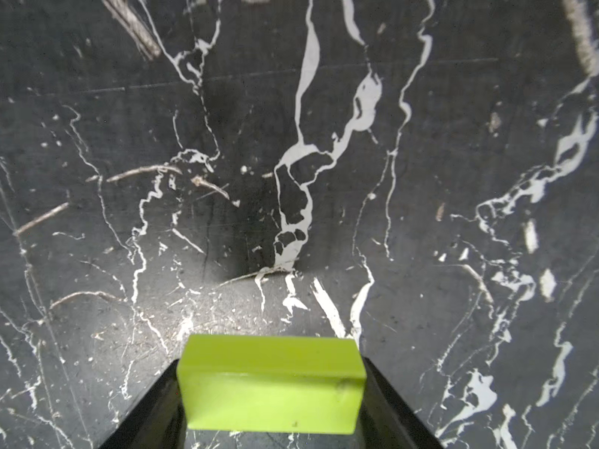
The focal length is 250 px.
<question>What is the distance between the camera and pixel (505, 21) in cm? Round it. Return JSON.</question>
<answer>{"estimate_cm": 11}</answer>
<question>What is the distance between the camera and pixel (129, 146) in cm? Round it. Return JSON.</question>
<answer>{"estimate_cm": 10}</answer>
<question>What is the distance between the camera and pixel (245, 404) in cm? Round it. Return JSON.</question>
<answer>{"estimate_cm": 8}</answer>
<question>What is the distance between the camera and pixel (247, 231) in cm? Round it. Return JSON.</question>
<answer>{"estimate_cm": 12}</answer>
<question>What is the distance between the camera and pixel (180, 153) in cm? Round it. Return JSON.</question>
<answer>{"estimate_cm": 10}</answer>
